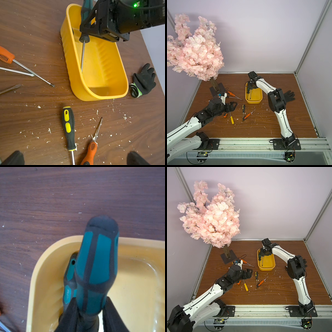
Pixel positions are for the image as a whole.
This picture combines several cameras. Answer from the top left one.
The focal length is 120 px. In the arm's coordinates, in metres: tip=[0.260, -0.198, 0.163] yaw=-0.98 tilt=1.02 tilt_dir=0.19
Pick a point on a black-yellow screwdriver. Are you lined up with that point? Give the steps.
Black-yellow screwdriver: at (68, 128)
Where the gripper would land if it went straight down: (29, 148)
Offset right in the picture ≈ 0.067 m
Offset up in the picture ≈ 0.036 m
Picture right, in the arm's axes = (cos(yaw), sin(yaw)) = (cos(-0.98), sin(-0.98)) = (0.557, -0.830)
Picture up, in the arm's axes = (-sin(yaw), cos(yaw)) = (0.830, 0.557)
Move = offset right × picture right + offset up × picture up = 0.067 × (0.557, -0.830) + 0.036 × (0.830, 0.557) = (0.067, -0.036) m
Target = tip + move = (0.260, -0.198) + (0.067, -0.036) = (0.327, -0.234) m
Length of the move = √(0.067² + (-0.036)²) = 0.076 m
Lined up (within 0.02 m)? 0.076 ≥ 0.02, so no
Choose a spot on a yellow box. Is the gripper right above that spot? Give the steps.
Yellow box: at (105, 97)
Where the gripper would land if it went straight down: (29, 148)
Offset right in the picture ≈ 0.132 m
Offset up in the picture ≈ 0.096 m
Picture right, in the arm's axes = (cos(yaw), sin(yaw)) = (cos(-0.98), sin(-0.98)) = (0.557, -0.830)
Picture up, in the arm's axes = (-sin(yaw), cos(yaw)) = (0.830, 0.557)
Move = offset right × picture right + offset up × picture up = 0.132 × (0.557, -0.830) + 0.096 × (0.830, 0.557) = (0.153, -0.056) m
Target = tip + move = (0.260, -0.198) + (0.153, -0.056) = (0.413, -0.254) m
Length of the move = √(0.153² + (-0.056)²) = 0.163 m
Lined up (within 0.02 m)? 0.163 ≥ 0.02, so no
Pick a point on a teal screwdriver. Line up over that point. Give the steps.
Teal screwdriver: at (86, 9)
Where the gripper would land if it went straight down: (29, 148)
Offset right in the picture ≈ 0.072 m
Offset up in the picture ≈ 0.297 m
Picture right, in the arm's axes = (cos(yaw), sin(yaw)) = (cos(-0.98), sin(-0.98)) = (0.557, -0.830)
Picture up, in the arm's axes = (-sin(yaw), cos(yaw)) = (0.830, 0.557)
Move = offset right × picture right + offset up × picture up = 0.072 × (0.557, -0.830) + 0.297 × (0.830, 0.557) = (0.287, 0.106) m
Target = tip + move = (0.260, -0.198) + (0.287, 0.106) = (0.547, -0.092) m
Length of the move = √(0.287² + 0.106²) = 0.306 m
Already lined up (within 0.02 m)? 0.306 ≥ 0.02, so no
